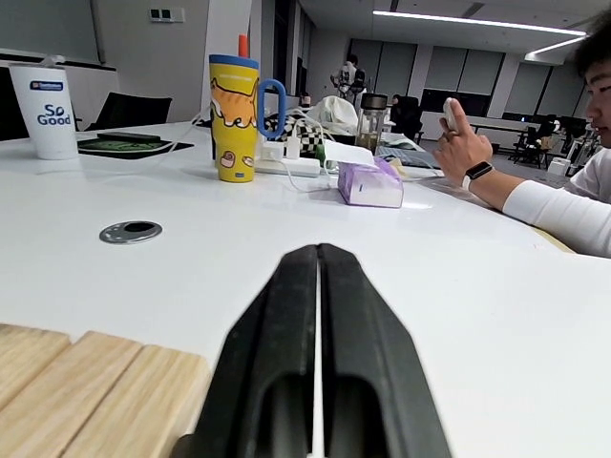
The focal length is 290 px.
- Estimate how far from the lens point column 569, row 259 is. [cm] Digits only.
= 36.1
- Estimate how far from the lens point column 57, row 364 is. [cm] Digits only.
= 13.6
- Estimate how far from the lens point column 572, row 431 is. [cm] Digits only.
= 15.2
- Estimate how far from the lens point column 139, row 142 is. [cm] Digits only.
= 80.4
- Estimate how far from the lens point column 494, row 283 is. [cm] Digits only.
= 28.8
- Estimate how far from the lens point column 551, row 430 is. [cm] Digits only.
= 15.2
